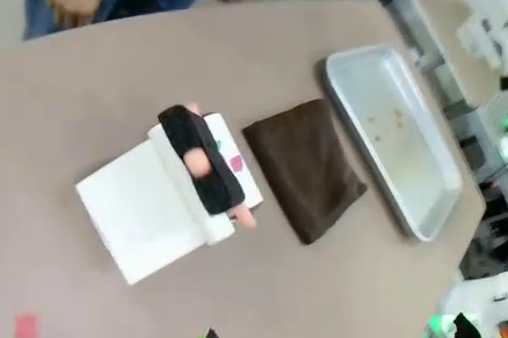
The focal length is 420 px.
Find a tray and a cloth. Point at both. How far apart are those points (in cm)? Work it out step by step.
Tray: pixel (377, 96), depth ≈ 78.5 cm
Cloth: pixel (295, 145), depth ≈ 55.6 cm
Difference in the image plane ≈ 19.8 cm
Depth difference = 78.5 − 55.6 = 22.9 cm
Total distance = √(difference in the image plane² + depth difference²) = √(19.8² + 22.9²) = 30.3 cm
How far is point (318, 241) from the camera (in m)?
0.55
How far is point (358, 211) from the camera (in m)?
0.63
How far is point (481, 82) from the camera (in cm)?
206.8
